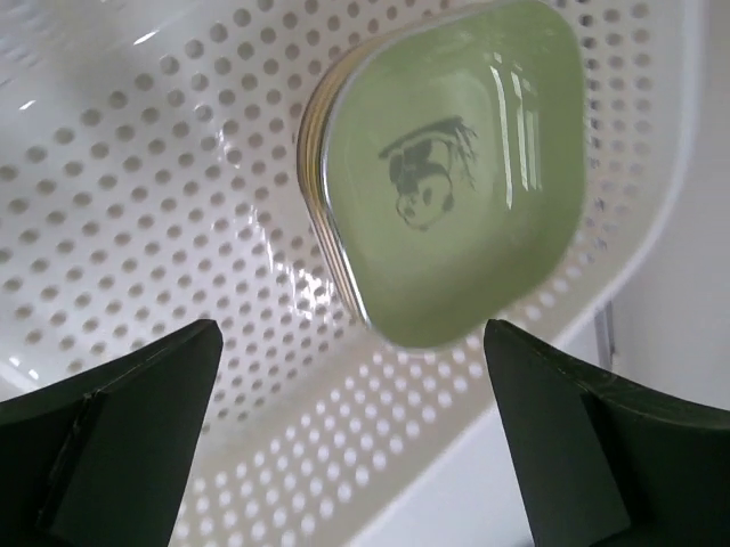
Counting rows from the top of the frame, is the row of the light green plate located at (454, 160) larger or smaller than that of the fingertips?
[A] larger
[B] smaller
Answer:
B
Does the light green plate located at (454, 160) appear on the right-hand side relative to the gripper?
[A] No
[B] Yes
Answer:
B
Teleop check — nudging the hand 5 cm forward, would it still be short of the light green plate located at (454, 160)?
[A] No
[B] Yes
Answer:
B
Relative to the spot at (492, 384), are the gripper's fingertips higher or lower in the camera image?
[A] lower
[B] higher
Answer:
B
